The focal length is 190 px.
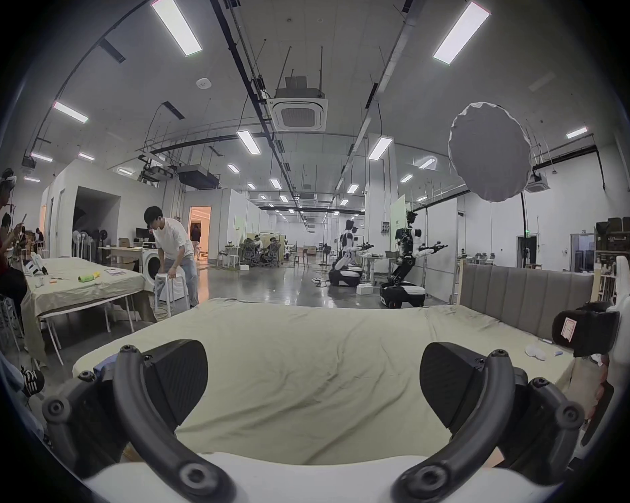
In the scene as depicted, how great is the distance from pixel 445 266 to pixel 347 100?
5073 millimetres

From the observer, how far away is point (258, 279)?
484.2 cm

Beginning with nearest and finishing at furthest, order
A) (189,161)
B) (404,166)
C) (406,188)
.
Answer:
(189,161), (404,166), (406,188)

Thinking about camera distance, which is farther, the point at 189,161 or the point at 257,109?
the point at 189,161

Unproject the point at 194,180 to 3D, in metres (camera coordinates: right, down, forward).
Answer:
(-4.527, -2.671, 5.933)

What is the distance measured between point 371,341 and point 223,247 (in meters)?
7.167

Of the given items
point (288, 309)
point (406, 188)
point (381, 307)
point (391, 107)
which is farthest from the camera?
point (406, 188)

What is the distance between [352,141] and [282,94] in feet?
16.074

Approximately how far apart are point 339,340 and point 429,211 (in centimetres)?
354.9

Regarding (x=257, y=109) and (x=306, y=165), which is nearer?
(x=257, y=109)

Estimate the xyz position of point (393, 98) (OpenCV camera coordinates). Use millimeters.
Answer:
(2169, -4282, 3876)

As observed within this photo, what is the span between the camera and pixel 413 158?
7.125 m

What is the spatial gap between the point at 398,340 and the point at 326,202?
8.289m

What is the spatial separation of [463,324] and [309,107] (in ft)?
11.681

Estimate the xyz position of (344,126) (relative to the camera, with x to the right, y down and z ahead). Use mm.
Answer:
(1024, -4403, 5753)

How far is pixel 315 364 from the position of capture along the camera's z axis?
1.929 feet

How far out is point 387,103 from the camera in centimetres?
415.7

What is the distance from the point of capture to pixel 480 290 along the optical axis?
1019mm

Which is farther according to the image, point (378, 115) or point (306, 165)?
point (306, 165)

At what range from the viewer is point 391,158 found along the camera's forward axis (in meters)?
6.261

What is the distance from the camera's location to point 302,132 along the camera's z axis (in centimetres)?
640.6

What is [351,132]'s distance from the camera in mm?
6056

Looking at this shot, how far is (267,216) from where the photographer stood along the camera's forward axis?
847.0 centimetres
